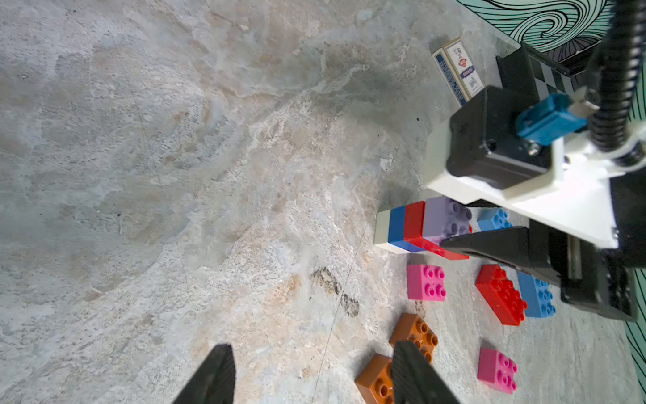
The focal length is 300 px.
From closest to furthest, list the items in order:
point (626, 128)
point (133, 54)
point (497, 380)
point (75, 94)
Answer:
1. point (626, 128)
2. point (75, 94)
3. point (133, 54)
4. point (497, 380)

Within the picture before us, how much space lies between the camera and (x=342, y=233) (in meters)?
0.283

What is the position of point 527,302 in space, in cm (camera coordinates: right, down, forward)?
(27.4, 12.5, 42.1)

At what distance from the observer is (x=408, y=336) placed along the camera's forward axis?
276 millimetres

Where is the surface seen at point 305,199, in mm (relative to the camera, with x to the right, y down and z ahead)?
(-17, -2, 270)

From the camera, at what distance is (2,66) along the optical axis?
175 millimetres

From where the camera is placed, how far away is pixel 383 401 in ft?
0.825

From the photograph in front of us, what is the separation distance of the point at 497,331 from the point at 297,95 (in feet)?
1.152

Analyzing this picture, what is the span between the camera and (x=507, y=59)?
1.757 ft

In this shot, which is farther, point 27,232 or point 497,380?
point 497,380

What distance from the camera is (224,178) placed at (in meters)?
0.235

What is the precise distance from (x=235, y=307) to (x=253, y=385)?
52 millimetres

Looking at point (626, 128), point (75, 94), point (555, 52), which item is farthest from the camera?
point (555, 52)

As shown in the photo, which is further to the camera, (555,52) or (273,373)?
(555,52)

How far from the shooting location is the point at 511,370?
1.134 feet

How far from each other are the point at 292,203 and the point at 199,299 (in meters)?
0.100

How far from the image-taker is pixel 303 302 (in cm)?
25.0

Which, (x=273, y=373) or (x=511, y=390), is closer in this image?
(x=273, y=373)

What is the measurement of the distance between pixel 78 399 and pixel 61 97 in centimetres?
17.2

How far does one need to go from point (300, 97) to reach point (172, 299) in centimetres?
19.7

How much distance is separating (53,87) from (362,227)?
25.9cm

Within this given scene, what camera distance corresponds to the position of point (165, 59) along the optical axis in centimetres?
22.8

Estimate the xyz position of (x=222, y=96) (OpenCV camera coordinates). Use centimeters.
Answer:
(-8.6, -8.4, 24.8)
